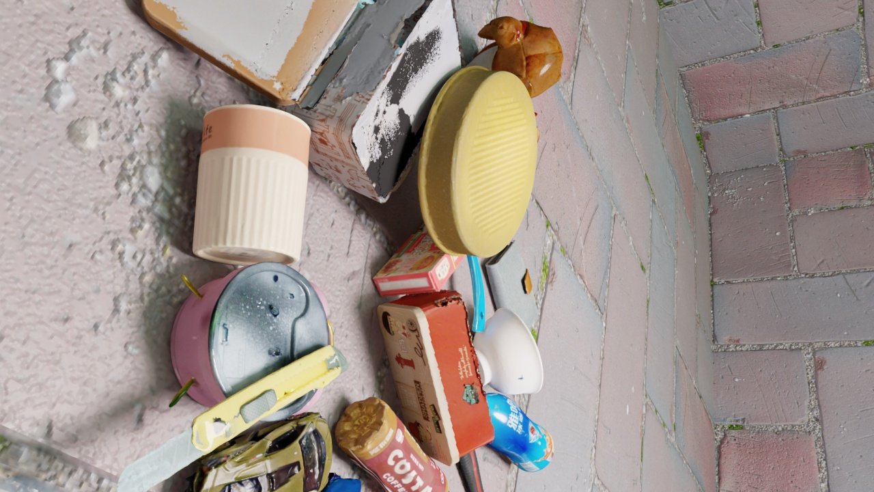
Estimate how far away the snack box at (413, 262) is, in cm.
70.8
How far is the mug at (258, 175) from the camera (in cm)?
49.8
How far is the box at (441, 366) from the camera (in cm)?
66.2
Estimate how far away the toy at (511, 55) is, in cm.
87.6
